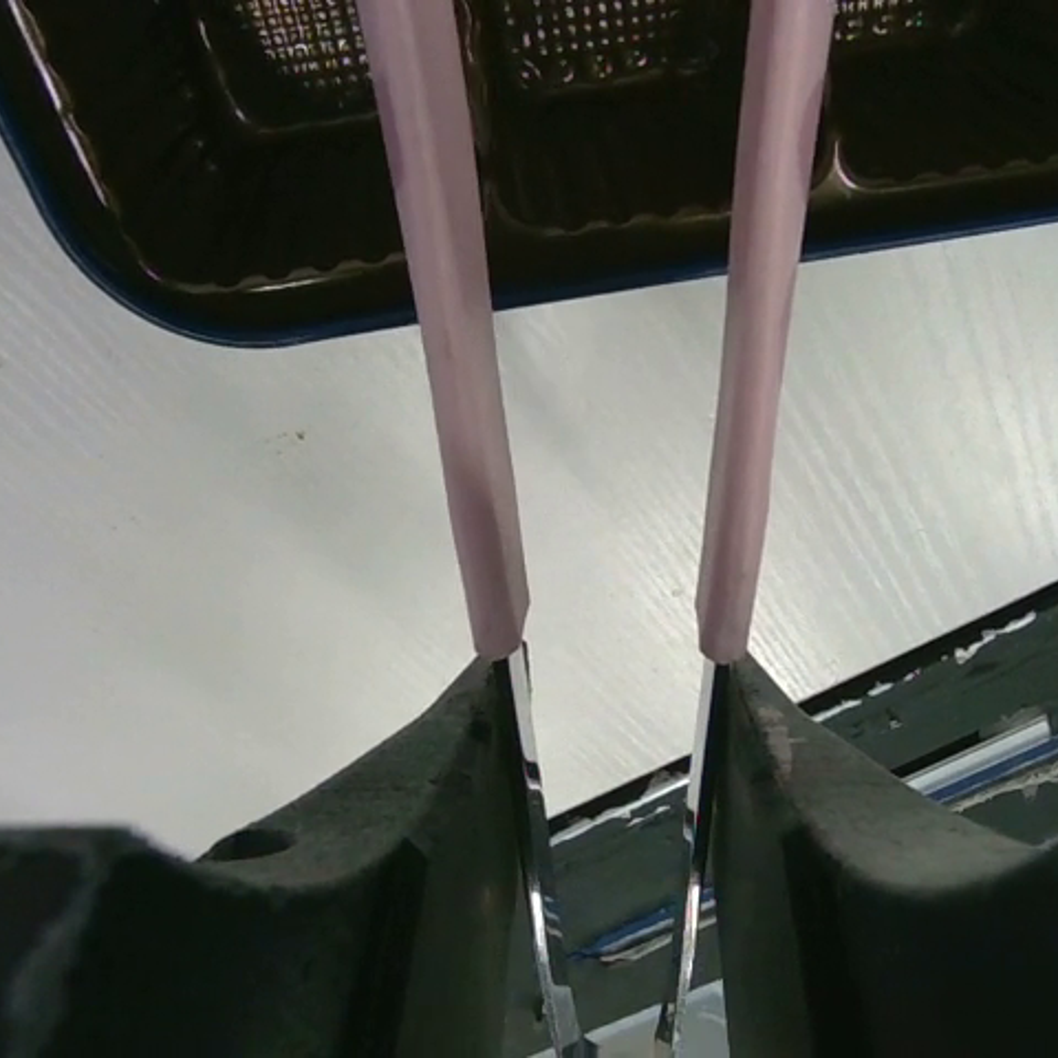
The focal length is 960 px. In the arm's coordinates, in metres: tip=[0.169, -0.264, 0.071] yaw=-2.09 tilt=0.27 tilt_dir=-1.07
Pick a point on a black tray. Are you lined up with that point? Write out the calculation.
Black tray: at (1023, 111)
Spot straight below the gripper: (573, 440)
Offset right in the image ≈ 0.059 m
Offset up in the image ≈ 0.073 m
Image right, in the arm's axes = (cos(yaw), sin(yaw)) = (cos(-2.09), sin(-2.09)) = (-0.496, -0.868)
Image up, in the arm's axes = (-sin(yaw), cos(yaw)) = (0.868, -0.496)
Move = offset right * image right + offset up * image up = 0.059 * (-0.496, -0.868) + 0.073 * (0.868, -0.496) = (0.034, -0.087) m
New position = tip + move = (0.169, -0.264) + (0.034, -0.087) = (0.203, -0.351) m
Length of the move = sqrt(0.034^2 + (-0.087)^2) = 0.093 m
Lined up (within 0.02 m)? 0.093 >= 0.02, so no
